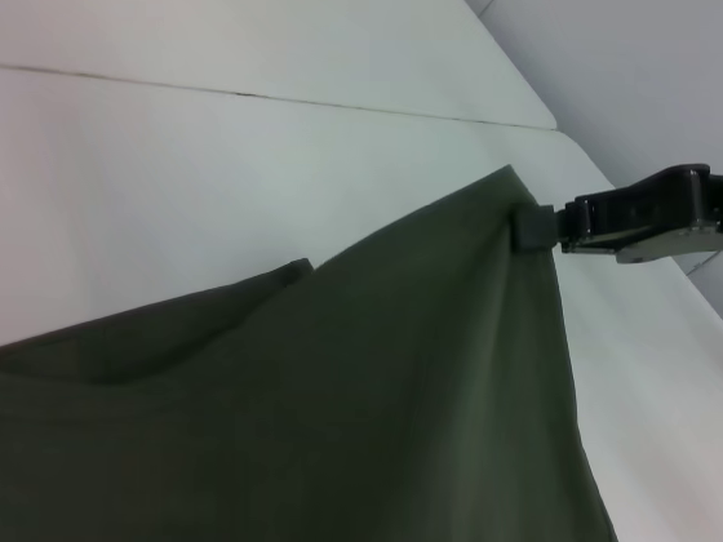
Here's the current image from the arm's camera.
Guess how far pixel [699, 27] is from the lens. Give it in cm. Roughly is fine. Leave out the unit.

78

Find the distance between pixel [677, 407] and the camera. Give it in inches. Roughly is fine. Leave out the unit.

23

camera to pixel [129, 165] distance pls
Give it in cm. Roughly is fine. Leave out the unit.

39

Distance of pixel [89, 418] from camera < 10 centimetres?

no

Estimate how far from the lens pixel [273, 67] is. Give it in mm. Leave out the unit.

538

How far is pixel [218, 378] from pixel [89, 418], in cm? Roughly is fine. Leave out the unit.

6

